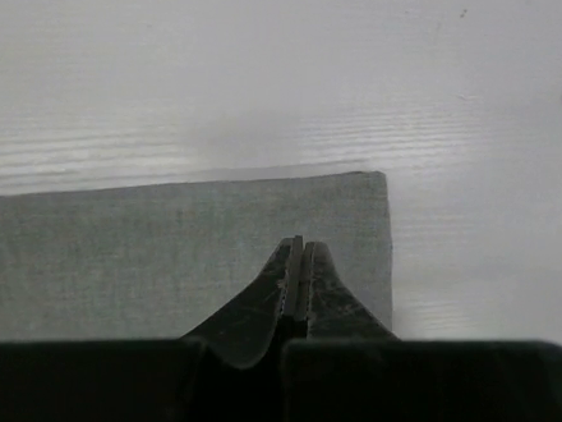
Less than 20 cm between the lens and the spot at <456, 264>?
no
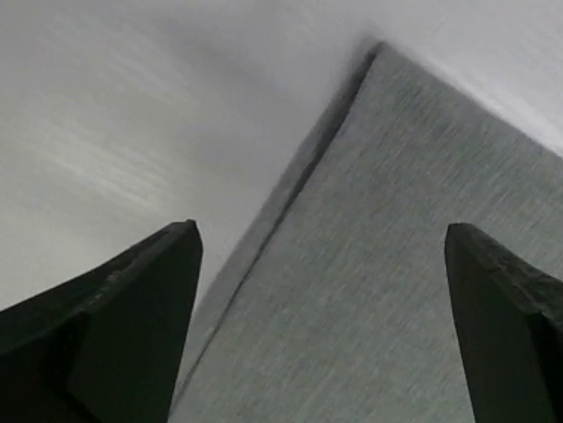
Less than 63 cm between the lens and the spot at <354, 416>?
yes
